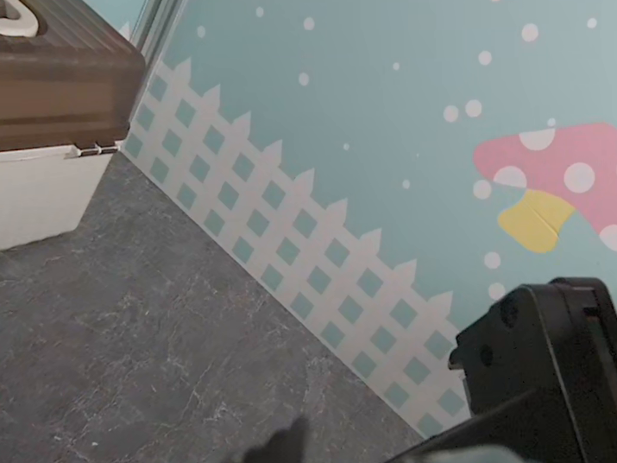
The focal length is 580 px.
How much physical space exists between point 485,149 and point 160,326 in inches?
16.63

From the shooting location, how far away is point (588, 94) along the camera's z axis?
62.8cm

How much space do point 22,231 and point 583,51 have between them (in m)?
0.617

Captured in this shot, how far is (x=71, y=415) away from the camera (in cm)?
50.2

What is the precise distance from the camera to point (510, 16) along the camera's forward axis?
651 millimetres

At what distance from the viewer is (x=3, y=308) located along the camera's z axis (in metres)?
0.551

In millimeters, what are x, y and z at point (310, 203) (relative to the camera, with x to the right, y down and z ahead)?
(5, -35, 805)

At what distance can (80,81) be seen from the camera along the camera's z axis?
0.543 m

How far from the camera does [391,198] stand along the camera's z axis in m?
0.751

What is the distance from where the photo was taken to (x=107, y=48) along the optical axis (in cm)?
55.7

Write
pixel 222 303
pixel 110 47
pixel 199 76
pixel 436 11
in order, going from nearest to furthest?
pixel 110 47 → pixel 436 11 → pixel 222 303 → pixel 199 76

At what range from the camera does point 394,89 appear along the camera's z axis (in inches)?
28.56

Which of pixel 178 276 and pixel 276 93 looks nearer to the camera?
pixel 178 276

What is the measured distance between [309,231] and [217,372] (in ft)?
0.826

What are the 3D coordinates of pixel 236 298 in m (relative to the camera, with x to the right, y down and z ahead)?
(-0.092, 0.082, 0.755)

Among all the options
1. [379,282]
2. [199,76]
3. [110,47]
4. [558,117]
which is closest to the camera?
[110,47]

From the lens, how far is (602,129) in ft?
2.057

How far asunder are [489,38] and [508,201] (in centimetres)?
17.7

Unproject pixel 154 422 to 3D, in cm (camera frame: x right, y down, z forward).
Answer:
(-14.2, 16.8, 54.2)

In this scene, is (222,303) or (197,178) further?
(197,178)

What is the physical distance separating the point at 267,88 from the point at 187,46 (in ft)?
0.463

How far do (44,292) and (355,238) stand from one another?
0.383 metres

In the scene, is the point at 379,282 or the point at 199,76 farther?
the point at 199,76
